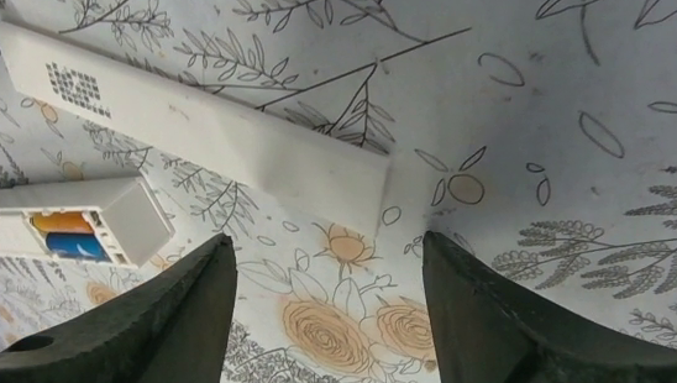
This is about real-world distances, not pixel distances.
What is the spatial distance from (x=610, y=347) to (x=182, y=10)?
0.13 metres

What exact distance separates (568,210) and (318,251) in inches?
3.24

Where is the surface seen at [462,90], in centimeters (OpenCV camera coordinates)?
(2.8, -2.3, 12.1)

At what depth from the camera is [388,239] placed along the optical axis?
159 mm

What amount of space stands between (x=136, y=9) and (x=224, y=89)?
3.5 cm

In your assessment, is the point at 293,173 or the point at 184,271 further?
the point at 293,173

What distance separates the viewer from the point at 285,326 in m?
0.22

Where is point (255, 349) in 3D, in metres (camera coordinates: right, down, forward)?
(-0.037, 0.070, 0.240)

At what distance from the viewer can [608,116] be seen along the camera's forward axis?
0.357 ft

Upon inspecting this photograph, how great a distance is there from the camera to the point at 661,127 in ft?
0.35

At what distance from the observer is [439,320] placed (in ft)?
0.43

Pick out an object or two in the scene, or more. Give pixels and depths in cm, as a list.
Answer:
- cover (211, 131): 16.9 cm

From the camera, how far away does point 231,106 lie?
0.520 ft

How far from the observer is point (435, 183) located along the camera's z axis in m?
0.14

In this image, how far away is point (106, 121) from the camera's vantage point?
0.19 m

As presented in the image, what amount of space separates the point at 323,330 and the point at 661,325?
11.4 centimetres

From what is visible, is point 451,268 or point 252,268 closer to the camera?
point 451,268

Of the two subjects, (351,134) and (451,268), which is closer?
(451,268)
